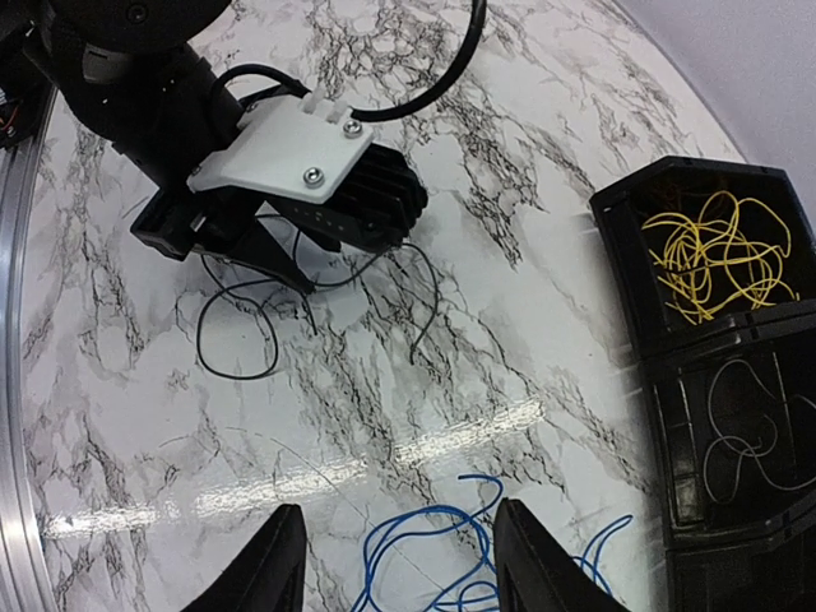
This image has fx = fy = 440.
Which way should I jog the tool to line it up with the marble, left or right? Answer: left
Check: the black three-compartment bin at (729, 381) lies to the left of the end effector? Answer: Nope
From the camera, how far is the black three-compartment bin at (729, 381)? (Unit: cm) Number only. Answer: 26.5
Teleop check — nudging the hand 20 cm forward, would it still be short of the marble? Answer: Nope
